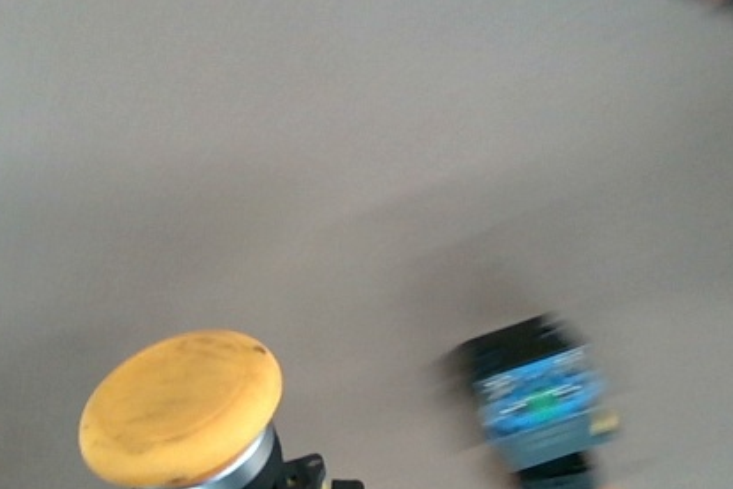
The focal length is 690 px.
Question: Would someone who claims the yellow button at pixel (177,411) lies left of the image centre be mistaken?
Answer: no

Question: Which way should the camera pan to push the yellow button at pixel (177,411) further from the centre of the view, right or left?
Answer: right

